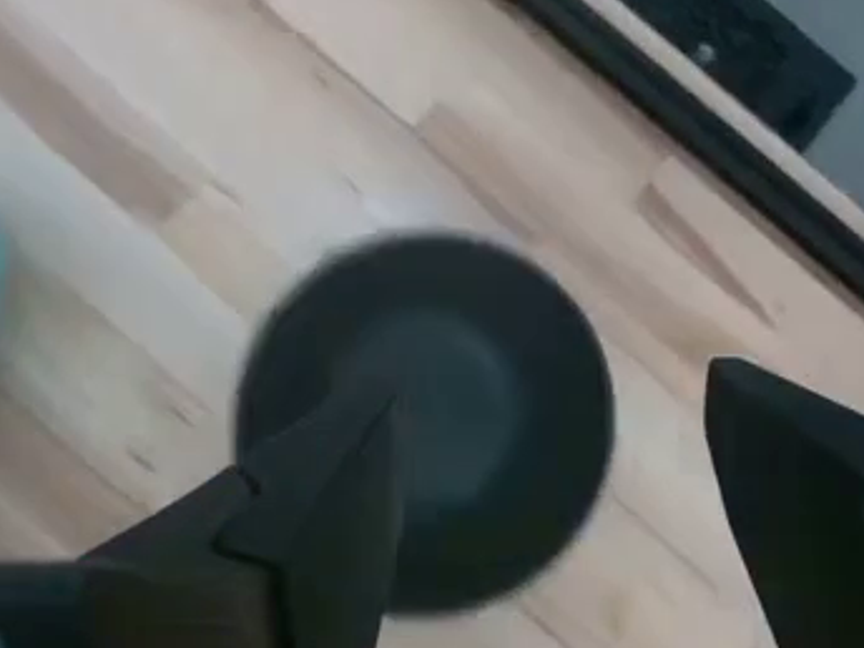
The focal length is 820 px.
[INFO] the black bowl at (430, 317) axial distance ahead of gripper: 0.241 m
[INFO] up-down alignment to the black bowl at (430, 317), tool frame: down by 0.104 m
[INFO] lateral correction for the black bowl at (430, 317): left
